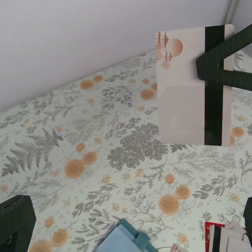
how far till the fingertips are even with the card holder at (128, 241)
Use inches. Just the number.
8.2
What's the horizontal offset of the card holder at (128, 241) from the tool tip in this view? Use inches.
0.7 to the left
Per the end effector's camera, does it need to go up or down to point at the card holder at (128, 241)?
down
